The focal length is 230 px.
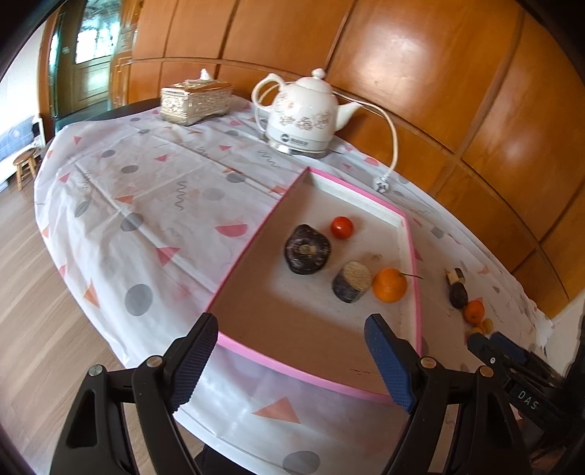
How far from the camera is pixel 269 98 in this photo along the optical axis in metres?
0.513

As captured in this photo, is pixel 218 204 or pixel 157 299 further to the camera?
pixel 218 204

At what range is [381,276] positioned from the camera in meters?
0.225

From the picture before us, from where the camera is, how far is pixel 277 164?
380mm

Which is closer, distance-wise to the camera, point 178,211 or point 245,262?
point 245,262

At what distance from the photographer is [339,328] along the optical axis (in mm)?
199

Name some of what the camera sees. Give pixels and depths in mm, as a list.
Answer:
- pink tray (411, 252): 273 mm
- tomato (342, 227): 271 mm
- big dark fruit (307, 249): 219 mm

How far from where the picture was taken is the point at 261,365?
16.1cm

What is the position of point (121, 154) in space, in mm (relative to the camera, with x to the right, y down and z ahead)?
(-312, -186, 297)

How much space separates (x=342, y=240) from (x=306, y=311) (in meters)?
0.119

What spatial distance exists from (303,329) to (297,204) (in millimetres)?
181

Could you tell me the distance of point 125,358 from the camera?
0.440 ft

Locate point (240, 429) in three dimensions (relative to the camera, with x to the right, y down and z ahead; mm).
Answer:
(-37, 129, 126)

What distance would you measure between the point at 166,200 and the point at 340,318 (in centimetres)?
24.8

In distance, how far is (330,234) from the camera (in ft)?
0.938

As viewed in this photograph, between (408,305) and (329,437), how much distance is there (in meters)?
0.165

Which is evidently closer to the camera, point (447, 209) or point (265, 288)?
point (265, 288)

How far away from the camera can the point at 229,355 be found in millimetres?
159
